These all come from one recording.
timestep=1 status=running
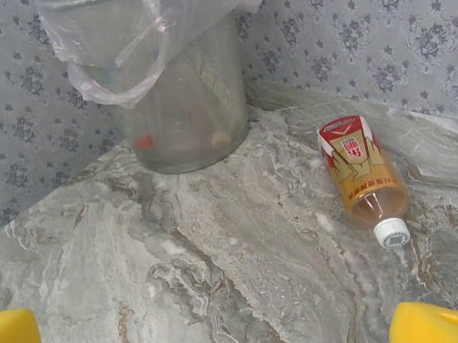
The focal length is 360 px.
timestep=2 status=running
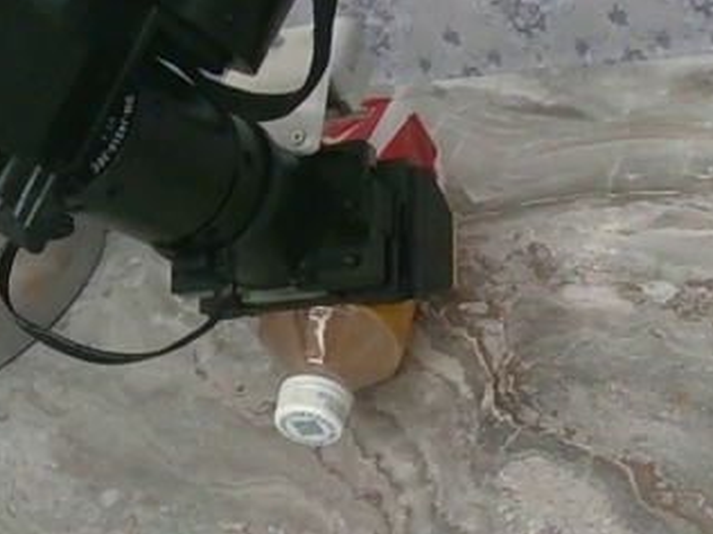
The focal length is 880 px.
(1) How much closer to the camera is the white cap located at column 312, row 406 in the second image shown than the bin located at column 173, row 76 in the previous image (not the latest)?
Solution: 68 millimetres
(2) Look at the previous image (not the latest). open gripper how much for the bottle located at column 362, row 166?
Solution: 62 millimetres
